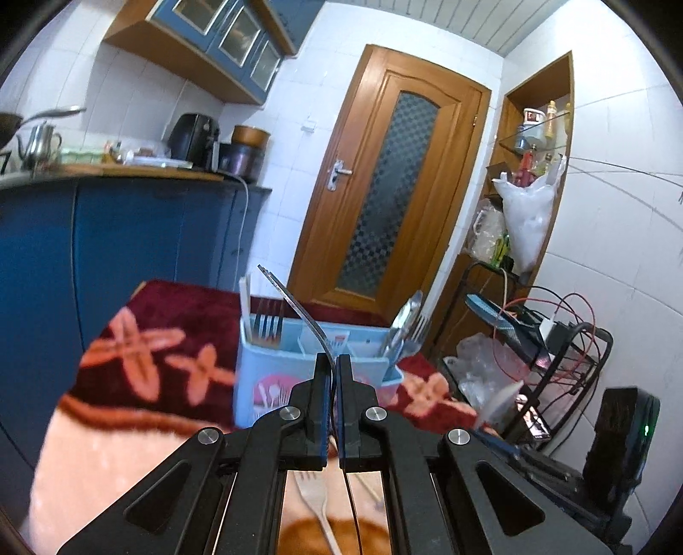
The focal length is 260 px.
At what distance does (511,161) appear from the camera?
1137mm

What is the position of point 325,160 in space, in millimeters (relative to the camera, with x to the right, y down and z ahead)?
(-56, -747, 1367)

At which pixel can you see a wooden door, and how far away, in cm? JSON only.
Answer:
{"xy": [384, 192], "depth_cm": 140.3}

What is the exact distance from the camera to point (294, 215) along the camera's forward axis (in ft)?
5.059

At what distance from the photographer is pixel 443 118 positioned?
4.024ft

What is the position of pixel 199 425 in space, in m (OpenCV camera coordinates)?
(-0.137, 0.133, 0.214)

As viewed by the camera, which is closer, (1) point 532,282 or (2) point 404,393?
(2) point 404,393

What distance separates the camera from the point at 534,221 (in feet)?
2.079

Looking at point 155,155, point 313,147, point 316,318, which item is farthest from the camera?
point 313,147

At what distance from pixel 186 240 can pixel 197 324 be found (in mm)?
663

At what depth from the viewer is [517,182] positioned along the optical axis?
2.977 feet

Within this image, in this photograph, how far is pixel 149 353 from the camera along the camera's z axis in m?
0.271

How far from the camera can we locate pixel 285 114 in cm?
133.5

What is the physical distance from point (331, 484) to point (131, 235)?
76.5 cm

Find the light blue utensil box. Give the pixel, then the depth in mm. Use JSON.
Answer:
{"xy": [273, 366], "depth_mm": 218}

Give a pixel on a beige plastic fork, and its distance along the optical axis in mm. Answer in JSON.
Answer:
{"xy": [318, 500], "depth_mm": 181}

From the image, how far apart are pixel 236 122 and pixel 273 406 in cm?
175.4

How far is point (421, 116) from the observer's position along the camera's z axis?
123.7 cm

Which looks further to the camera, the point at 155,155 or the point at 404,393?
the point at 155,155

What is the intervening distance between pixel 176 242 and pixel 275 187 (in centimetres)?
84.9

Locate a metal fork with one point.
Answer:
(298, 308)
